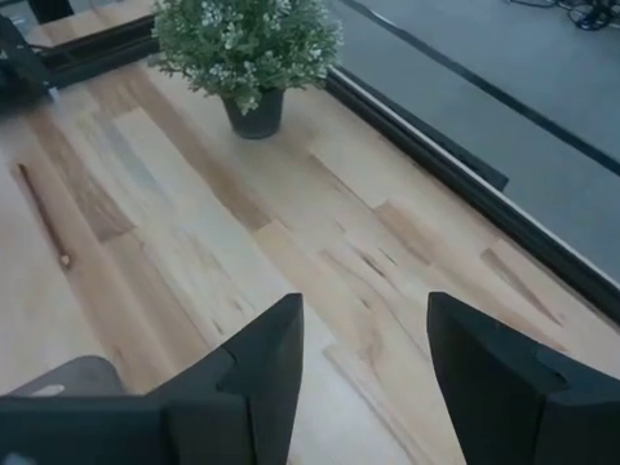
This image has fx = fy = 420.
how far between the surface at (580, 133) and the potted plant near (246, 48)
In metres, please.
1.915
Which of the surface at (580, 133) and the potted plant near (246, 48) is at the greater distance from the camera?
surface at (580, 133)
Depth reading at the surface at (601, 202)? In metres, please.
1.581
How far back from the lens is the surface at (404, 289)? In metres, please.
0.422
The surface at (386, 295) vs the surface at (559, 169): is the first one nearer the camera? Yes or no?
Yes
